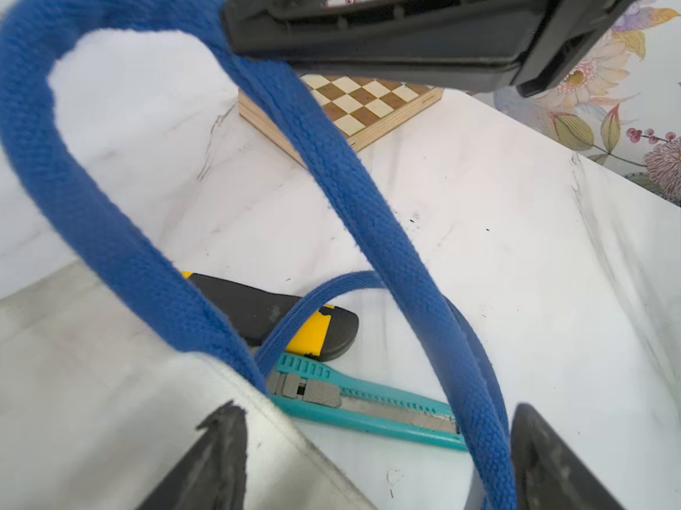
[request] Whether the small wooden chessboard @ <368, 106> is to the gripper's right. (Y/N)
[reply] N.
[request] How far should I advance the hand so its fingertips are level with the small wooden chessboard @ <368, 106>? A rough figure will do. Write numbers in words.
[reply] Thirty-seven centimetres.
